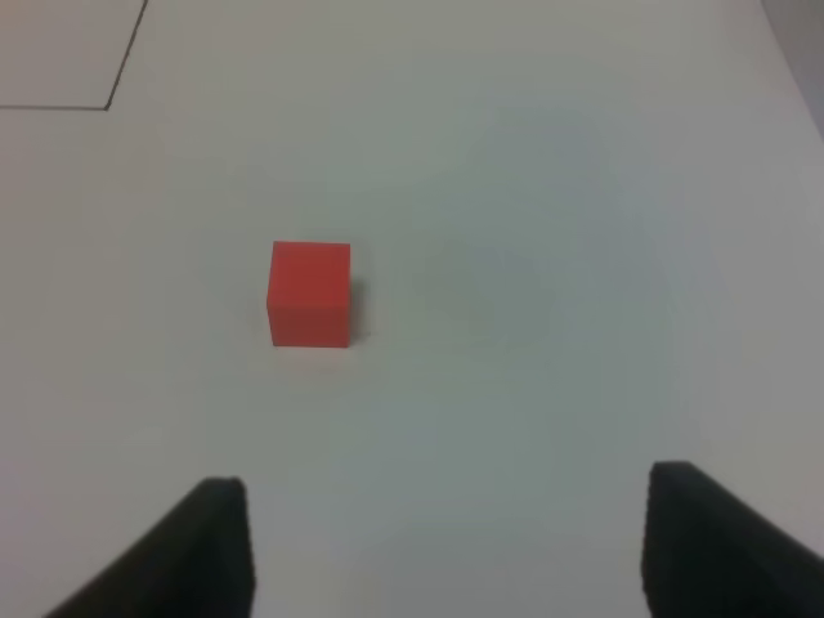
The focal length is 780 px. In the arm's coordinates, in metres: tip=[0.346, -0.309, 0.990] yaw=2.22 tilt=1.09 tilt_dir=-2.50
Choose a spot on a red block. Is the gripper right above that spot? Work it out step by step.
Red block: at (307, 301)
Going straight down, the gripper lands: below the image
Gap right in the image ≈ -0.045 m
Gap up in the image ≈ 0.196 m
Image right, in the arm's axes = (cos(yaw), sin(yaw)) = (cos(2.22), sin(2.22)) = (-0.605, 0.797)
Image up, in the arm's axes = (-sin(yaw), cos(yaw)) = (-0.797, -0.605)
Move = gap right · image right + gap up · image up = -0.045 · (-0.605, 0.797) + 0.196 · (-0.797, -0.605) = (-0.129, -0.154) m
Goal = tip + move = (0.346, -0.309) + (-0.129, -0.154) = (0.217, -0.463) m
Length of the move = √((-0.129)² + (-0.154)²) = 0.201 m
Lined up (within 0.02 m)? 0.201 ≥ 0.02, so no
